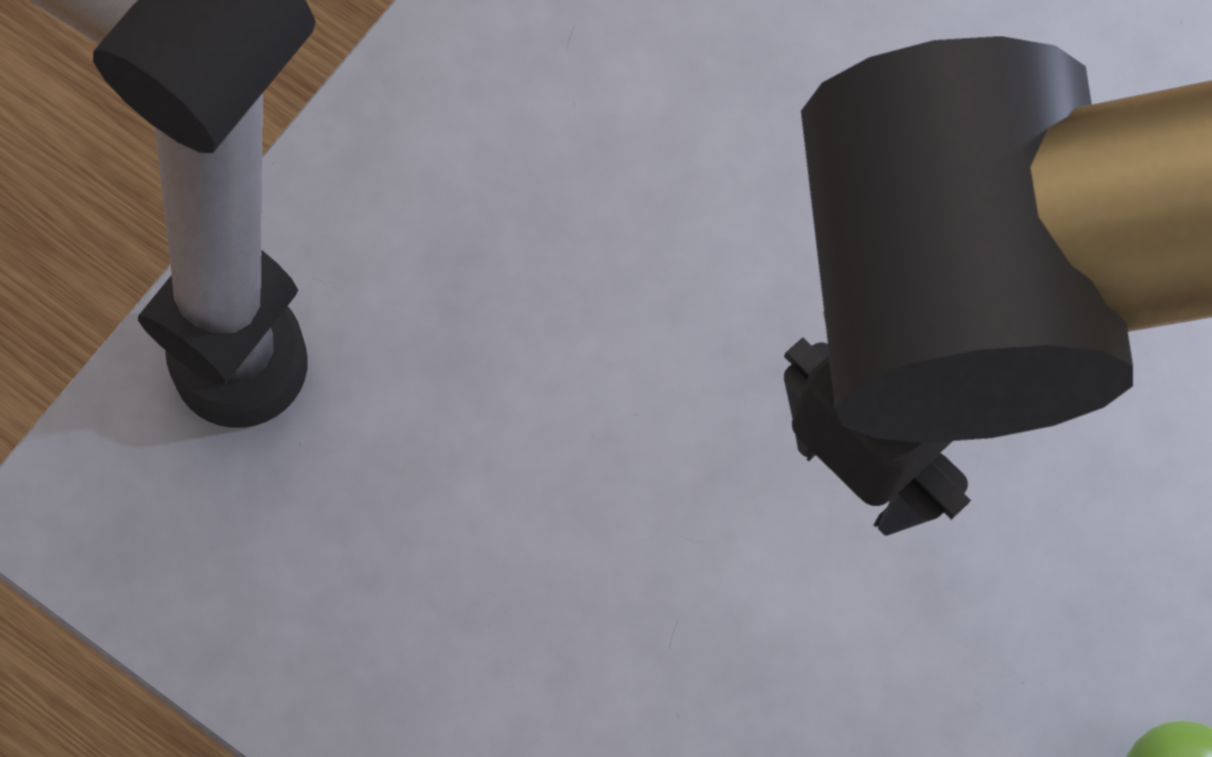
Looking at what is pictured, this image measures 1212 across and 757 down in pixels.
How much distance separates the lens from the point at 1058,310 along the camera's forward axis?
811mm

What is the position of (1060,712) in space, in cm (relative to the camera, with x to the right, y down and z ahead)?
(25.0, 18.4, 135.5)

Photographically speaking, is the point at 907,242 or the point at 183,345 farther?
the point at 183,345

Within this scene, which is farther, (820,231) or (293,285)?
(293,285)

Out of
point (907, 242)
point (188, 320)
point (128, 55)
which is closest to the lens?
point (907, 242)

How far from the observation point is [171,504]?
4.543ft

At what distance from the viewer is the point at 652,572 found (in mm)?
1377

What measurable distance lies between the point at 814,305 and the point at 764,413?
73 mm

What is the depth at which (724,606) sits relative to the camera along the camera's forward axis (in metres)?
1.371

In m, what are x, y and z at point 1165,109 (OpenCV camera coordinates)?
(0.187, -0.090, 0.822)

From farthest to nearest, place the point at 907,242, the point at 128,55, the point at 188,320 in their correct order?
the point at 188,320 → the point at 128,55 → the point at 907,242

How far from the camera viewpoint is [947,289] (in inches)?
31.98

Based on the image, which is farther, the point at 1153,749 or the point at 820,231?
the point at 1153,749

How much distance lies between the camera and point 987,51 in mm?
838

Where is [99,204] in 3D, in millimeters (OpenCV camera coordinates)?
(-441, -151, 2143)

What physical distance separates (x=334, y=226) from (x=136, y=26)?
1.700 ft

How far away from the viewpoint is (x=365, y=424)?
1402 mm

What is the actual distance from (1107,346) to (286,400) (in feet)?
2.196

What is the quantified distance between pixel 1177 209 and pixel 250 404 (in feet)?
2.249

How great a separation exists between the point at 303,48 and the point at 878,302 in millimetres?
1442

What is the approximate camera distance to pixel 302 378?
1397 millimetres

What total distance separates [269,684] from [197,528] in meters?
0.099

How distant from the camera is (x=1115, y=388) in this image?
0.854m
